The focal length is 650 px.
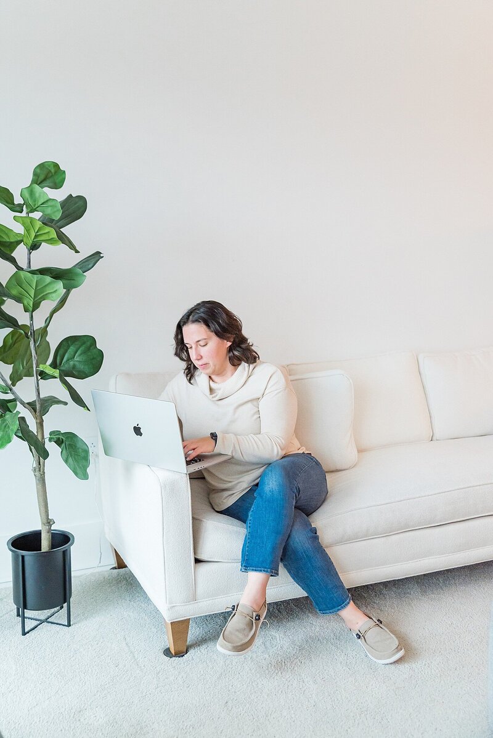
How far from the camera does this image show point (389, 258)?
10.0 ft

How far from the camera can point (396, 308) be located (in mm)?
3100

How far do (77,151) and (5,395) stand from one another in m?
0.97

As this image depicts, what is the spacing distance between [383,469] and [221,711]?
3.45ft

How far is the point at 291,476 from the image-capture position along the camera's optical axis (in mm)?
2000

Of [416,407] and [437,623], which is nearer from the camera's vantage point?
[437,623]

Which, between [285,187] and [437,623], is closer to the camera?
[437,623]

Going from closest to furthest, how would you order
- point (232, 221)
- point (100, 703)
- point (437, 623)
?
point (100, 703), point (437, 623), point (232, 221)

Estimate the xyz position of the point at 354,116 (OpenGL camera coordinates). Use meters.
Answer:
(0.49, 1.15, -2.95)

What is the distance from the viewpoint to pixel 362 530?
2.07 metres

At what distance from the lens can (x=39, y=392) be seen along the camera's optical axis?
2.20 meters

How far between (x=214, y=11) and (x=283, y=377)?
5.16ft

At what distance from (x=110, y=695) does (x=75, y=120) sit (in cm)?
197

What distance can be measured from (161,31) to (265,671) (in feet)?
7.66

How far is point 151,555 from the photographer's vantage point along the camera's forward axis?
194cm

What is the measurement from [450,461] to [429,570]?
16.7 inches

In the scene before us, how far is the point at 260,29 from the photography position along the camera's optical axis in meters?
2.73

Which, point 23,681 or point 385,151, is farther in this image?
point 385,151

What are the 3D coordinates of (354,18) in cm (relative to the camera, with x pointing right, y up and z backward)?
(48, 157, -291)

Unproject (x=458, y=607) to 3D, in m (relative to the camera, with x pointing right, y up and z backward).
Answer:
(0.70, -0.79, -2.14)

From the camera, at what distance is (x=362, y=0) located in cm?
291

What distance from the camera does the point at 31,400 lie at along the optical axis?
2.42 m

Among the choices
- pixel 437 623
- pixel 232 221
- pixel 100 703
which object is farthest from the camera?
pixel 232 221
